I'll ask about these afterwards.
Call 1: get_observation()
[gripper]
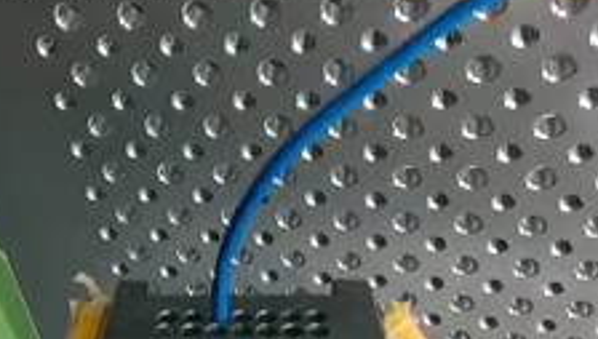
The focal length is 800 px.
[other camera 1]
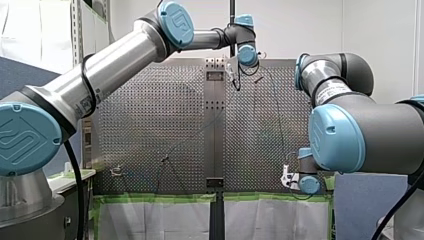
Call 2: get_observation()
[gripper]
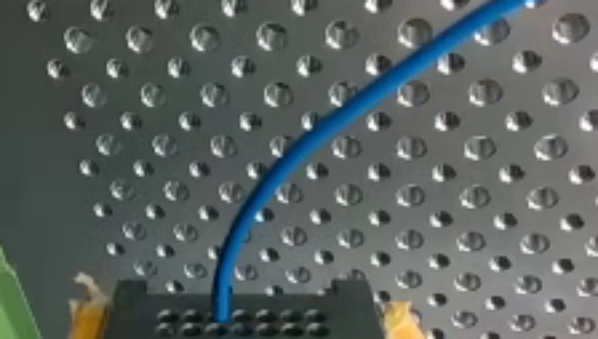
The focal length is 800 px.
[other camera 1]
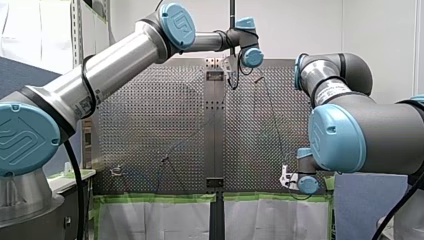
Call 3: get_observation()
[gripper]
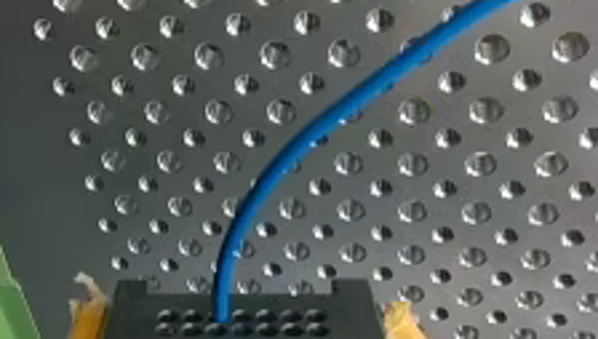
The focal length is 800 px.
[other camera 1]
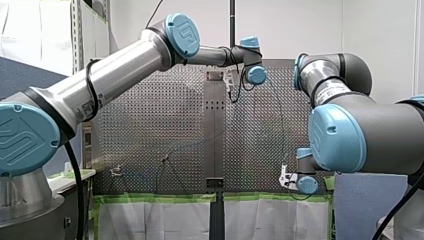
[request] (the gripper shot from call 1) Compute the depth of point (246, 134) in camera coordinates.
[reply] Approx. 0.262 m
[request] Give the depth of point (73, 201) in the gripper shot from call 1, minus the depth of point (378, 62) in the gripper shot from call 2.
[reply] 0.049 m
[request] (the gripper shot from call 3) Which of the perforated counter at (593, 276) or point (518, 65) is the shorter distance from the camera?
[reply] Point (518, 65)
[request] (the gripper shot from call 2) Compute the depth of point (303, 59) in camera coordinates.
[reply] Approx. 0.245 m
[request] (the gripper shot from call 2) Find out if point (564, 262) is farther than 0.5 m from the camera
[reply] Nope
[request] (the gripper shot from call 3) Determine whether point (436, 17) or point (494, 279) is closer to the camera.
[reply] Point (436, 17)
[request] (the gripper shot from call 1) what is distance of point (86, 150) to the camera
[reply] Approx. 0.278 m
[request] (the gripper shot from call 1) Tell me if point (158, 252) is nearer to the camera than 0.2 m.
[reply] Nope
